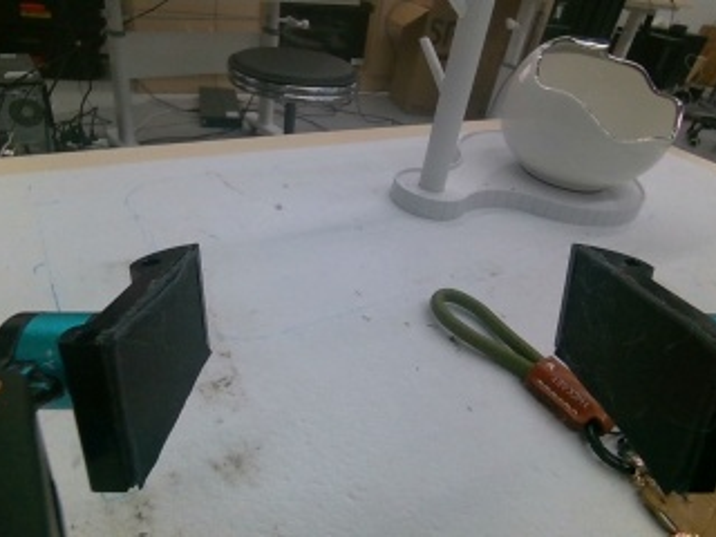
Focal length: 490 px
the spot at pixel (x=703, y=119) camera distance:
331 cm
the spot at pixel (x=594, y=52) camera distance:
40 cm
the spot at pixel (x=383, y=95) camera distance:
286 cm
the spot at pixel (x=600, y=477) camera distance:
20 cm
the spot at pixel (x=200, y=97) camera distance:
223 cm
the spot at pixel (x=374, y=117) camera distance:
251 cm
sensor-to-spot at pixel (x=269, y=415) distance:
20 cm
